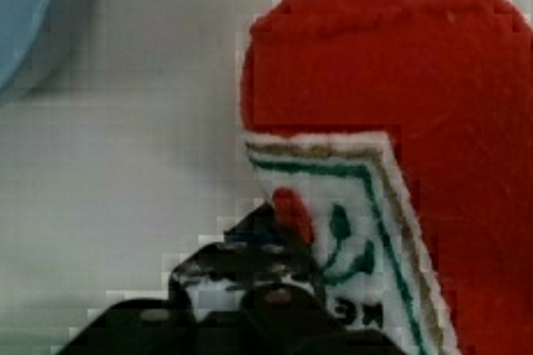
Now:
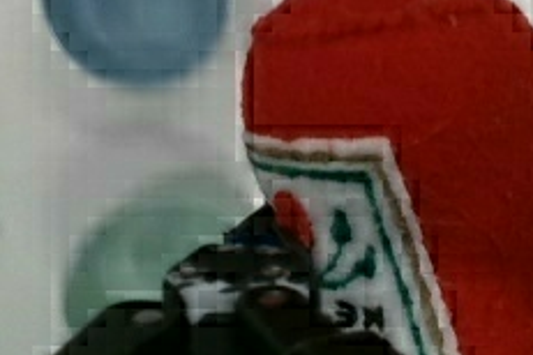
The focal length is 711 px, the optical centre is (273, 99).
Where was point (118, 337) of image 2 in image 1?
on the gripper
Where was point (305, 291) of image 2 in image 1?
on the gripper
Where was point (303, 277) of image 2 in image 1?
on the gripper
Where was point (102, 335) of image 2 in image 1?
on the gripper
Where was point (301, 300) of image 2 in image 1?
on the gripper
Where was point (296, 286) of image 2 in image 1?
on the gripper
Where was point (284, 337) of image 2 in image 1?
on the gripper
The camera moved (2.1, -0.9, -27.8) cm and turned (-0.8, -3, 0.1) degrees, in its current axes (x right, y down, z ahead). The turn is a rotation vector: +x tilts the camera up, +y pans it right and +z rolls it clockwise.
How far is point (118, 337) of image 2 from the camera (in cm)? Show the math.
In image 1: it moves with the camera, so can't triangulate
Depth by eye ≈ 9.8 cm
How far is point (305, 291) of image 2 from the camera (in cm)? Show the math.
In image 1: it moves with the camera, so can't triangulate
Depth by eye ≈ 11.3 cm
